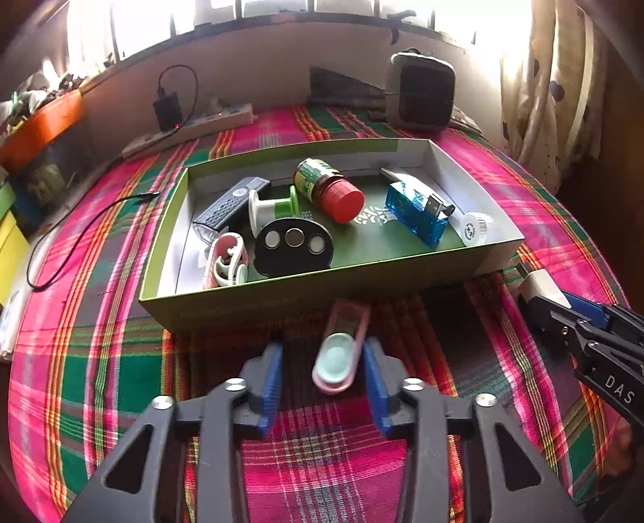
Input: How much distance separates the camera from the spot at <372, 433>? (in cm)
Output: Around 9.7 cm.
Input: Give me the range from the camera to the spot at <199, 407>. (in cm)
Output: Around 6.8 cm.
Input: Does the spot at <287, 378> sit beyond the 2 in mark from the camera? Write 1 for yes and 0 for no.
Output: 1
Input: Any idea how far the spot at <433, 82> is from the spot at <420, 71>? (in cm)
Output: Around 2.6 cm.
